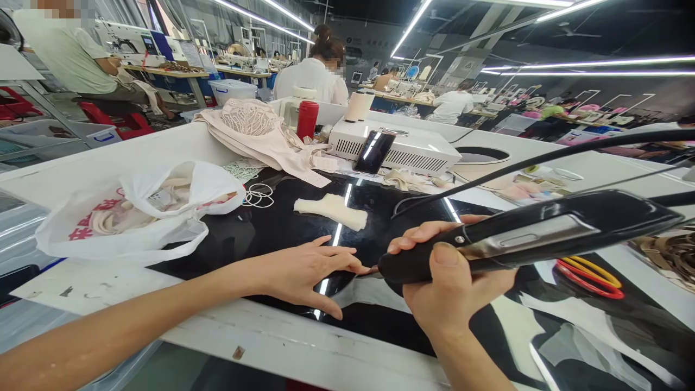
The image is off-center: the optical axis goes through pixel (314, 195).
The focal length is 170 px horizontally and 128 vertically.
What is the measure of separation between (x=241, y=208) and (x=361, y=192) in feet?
0.949

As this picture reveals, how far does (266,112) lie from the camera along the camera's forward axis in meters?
0.379

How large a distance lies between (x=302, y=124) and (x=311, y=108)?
67 millimetres

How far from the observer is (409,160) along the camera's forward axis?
1.721 ft

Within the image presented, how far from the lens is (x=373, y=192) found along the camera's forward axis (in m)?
0.440

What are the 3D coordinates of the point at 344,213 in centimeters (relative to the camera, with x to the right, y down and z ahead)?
(6.1, 5.0, 34.3)

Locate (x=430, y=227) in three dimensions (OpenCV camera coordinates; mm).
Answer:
(104, 39, 150)

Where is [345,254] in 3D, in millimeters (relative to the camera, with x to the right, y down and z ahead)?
(44, 108, 231)

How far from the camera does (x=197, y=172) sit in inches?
8.31

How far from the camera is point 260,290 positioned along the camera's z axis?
18.7 cm

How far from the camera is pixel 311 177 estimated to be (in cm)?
44.4

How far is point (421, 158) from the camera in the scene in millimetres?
509

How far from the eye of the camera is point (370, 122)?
62.7cm

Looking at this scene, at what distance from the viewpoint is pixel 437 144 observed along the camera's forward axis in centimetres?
54.3

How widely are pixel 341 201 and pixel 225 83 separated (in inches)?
102.33

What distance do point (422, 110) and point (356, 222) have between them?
11.918 ft
